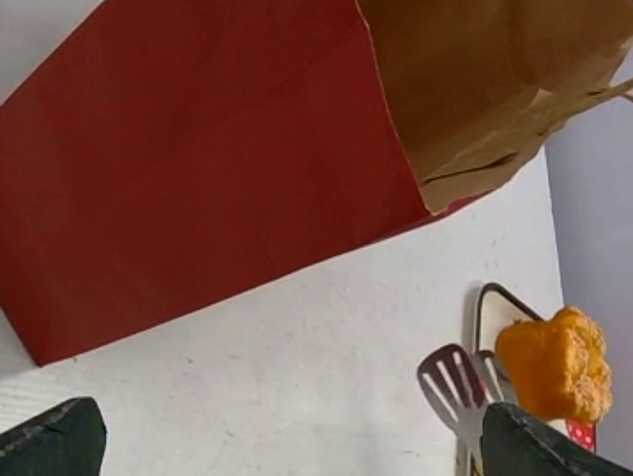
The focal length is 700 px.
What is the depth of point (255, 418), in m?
0.490
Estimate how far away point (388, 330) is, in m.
0.619
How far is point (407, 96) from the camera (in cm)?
50.7
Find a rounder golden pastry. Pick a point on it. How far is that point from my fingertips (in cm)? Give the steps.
Where the fingertips would meet: at (288, 415), depth ≈ 14.9 cm
Rounder golden pastry: at (552, 358), depth ≈ 69.7 cm
Ahead = object depth − fingertip depth = 69.7 − 14.9 = 54.8 cm
Right of the fingertips ≈ 24.5 cm
Down from the fingertips ≈ 0.4 cm
Straight-line distance = √(ahead² + right² + down²) = √(54.8² + 24.5² + 0.4²) = 60.0 cm
